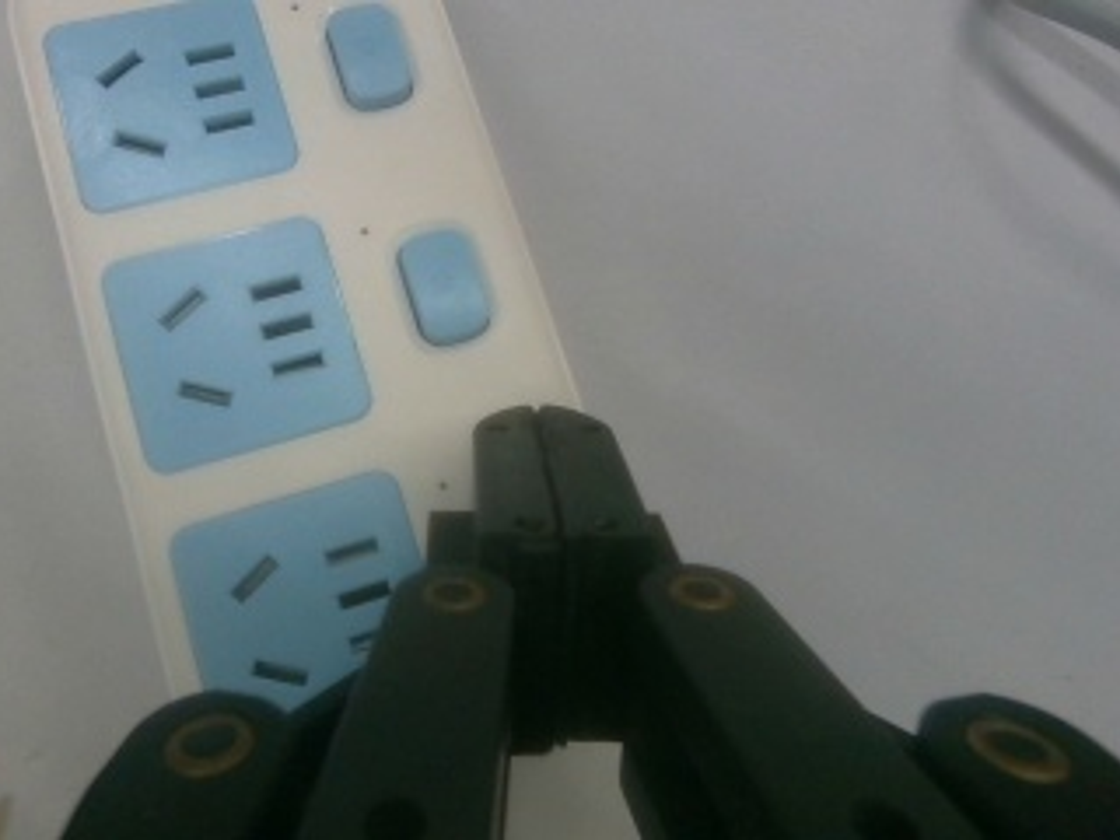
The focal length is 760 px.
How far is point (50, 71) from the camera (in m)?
0.12
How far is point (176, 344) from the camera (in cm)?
11.3
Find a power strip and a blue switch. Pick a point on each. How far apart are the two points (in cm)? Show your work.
Power strip: pixel (253, 316), depth ≈ 11.5 cm
Blue switch: pixel (449, 285), depth ≈ 11.8 cm
Difference in the image plane ≈ 3.0 cm
Depth difference = 11.8 − 11.5 = 0.3 cm
Distance = √(difference in the image plane² + depth difference²) = √(3.0² + 0.3²) = 3.0 cm
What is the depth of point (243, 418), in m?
0.11
